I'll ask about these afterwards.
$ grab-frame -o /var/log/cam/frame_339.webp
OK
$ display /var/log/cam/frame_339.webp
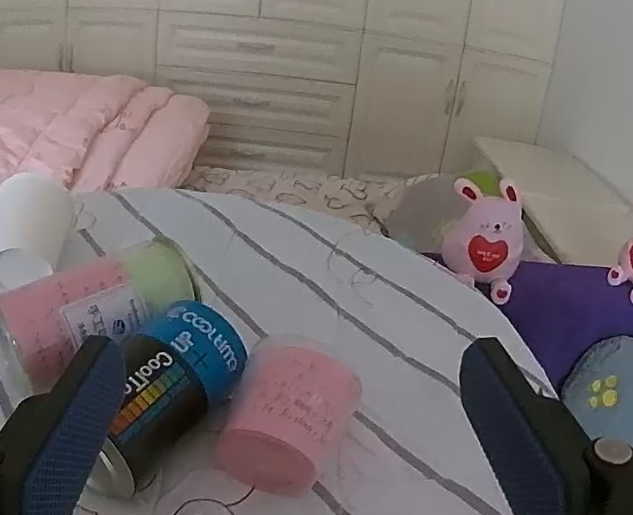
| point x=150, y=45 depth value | 1.9m. |
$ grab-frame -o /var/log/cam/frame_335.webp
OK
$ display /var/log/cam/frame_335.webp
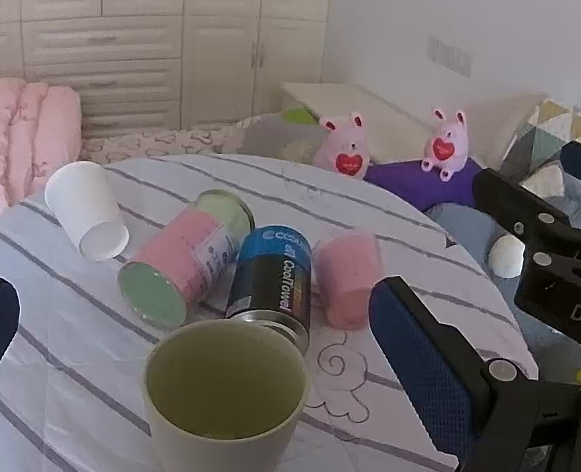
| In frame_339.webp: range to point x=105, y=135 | 1.2m. |
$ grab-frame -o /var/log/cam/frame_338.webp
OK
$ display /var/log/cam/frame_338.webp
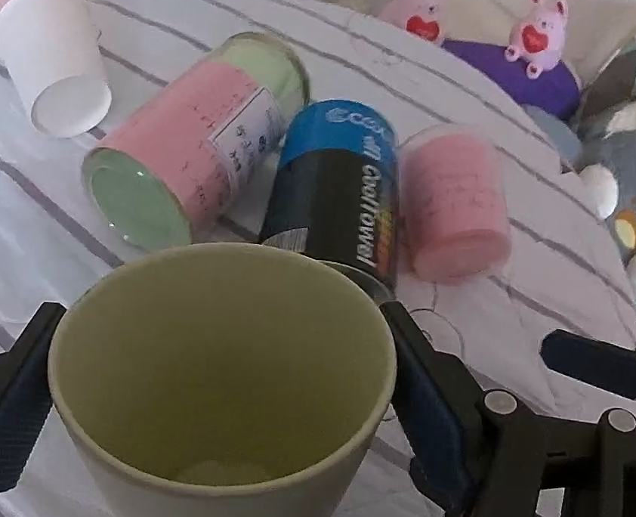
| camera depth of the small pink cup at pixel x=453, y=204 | 0.2m. |
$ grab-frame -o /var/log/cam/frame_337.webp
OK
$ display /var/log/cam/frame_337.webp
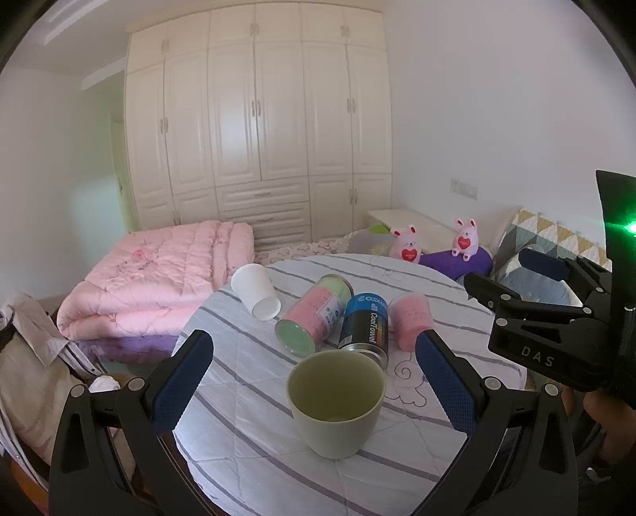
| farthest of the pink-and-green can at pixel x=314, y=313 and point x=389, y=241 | Point x=389, y=241. |
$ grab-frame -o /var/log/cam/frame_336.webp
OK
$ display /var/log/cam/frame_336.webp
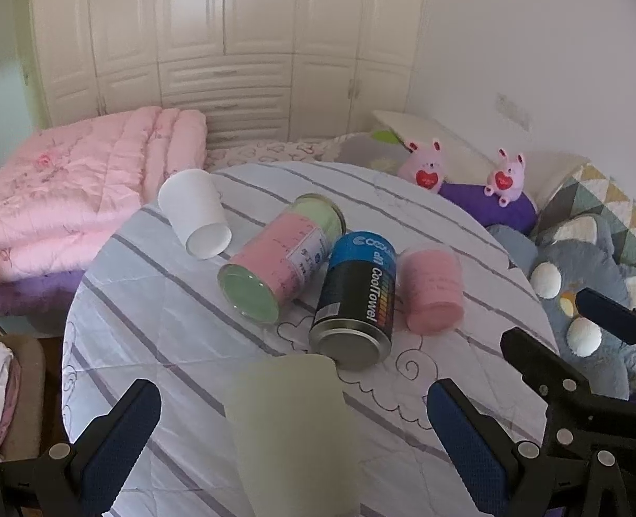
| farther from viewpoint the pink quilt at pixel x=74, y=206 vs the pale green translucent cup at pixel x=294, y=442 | The pink quilt. |
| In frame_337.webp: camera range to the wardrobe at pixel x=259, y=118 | 1.7m. |
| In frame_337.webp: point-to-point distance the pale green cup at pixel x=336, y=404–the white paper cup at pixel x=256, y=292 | 0.2m. |
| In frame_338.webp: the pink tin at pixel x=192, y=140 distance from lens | 0.2m. |
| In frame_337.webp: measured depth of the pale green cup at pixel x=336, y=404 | 0.2m. |
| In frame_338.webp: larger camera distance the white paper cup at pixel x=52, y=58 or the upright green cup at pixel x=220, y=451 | The white paper cup. |
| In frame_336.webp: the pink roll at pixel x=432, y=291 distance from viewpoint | 0.3m. |
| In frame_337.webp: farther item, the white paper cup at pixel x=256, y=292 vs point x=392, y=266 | Point x=392, y=266. |
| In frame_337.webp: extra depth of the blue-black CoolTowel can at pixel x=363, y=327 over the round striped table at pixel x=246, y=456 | 0.1m. |
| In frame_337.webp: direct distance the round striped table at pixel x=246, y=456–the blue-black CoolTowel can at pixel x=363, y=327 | 0.2m. |
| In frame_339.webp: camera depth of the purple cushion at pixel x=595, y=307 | 0.7m. |
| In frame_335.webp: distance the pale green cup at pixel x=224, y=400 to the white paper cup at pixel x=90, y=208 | 0.2m. |
